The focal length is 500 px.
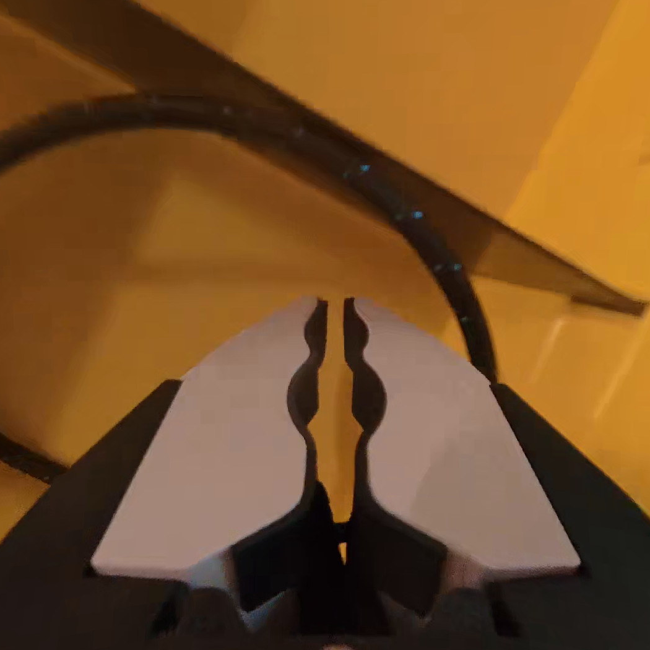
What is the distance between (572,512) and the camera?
0.229 ft

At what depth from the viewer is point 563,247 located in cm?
15.1

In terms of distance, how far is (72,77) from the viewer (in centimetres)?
15.3

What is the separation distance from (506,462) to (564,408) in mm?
57

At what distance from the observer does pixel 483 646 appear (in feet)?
0.169

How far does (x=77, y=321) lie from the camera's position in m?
0.168

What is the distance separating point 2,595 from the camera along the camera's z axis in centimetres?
6.1

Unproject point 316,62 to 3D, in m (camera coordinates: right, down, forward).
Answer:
(-0.002, -0.085, 0.165)

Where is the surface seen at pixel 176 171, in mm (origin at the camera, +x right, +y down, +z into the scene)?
(-48, -49, 164)

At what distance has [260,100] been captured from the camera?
4.24 inches

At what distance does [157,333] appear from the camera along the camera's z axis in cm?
17.3

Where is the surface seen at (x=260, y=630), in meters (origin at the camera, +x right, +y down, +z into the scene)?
(-0.019, 0.091, 0.147)

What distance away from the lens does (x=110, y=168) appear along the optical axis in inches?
6.35
